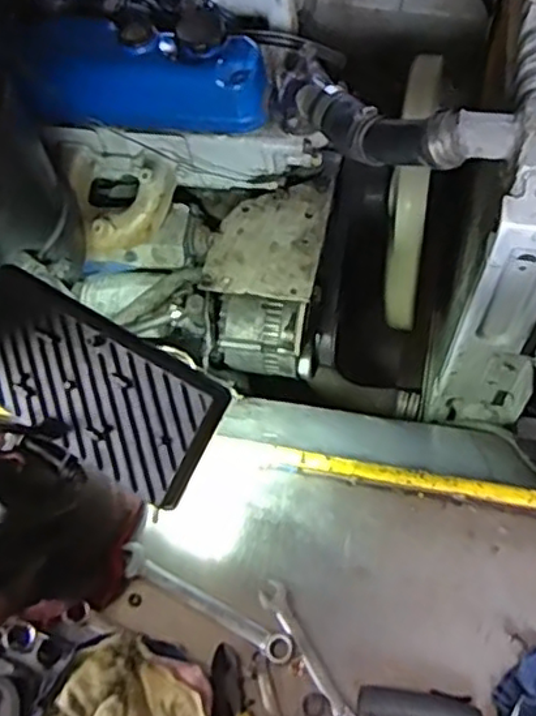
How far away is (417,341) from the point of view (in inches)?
54.96

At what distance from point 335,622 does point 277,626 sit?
0.156ft

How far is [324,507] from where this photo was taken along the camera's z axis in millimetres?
660

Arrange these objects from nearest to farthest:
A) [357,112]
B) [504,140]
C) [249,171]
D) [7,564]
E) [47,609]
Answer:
[7,564], [47,609], [504,140], [357,112], [249,171]

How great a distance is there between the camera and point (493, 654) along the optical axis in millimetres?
592

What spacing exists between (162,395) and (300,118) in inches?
18.83

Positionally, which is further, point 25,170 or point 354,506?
point 25,170

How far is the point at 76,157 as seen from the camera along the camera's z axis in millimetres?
988

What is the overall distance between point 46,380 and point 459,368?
0.546 meters

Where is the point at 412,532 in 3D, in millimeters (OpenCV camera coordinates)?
(125, 150, 644)

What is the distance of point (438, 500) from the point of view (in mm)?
657

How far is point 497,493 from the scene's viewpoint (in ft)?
2.146

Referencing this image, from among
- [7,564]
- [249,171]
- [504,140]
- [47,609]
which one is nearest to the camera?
[7,564]

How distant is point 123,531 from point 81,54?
60.2 centimetres

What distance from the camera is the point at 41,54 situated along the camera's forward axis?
3.025 ft

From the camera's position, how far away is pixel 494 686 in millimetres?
579

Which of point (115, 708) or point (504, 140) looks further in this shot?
point (504, 140)

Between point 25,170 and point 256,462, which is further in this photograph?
point 25,170

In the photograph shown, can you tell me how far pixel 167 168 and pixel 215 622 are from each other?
58.2 cm

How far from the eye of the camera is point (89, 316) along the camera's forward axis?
1.910 ft

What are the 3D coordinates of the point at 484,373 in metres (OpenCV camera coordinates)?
(0.271, 0.019, 0.921)

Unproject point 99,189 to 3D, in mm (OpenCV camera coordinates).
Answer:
(-236, -236, 1040)

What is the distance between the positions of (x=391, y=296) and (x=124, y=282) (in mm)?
399
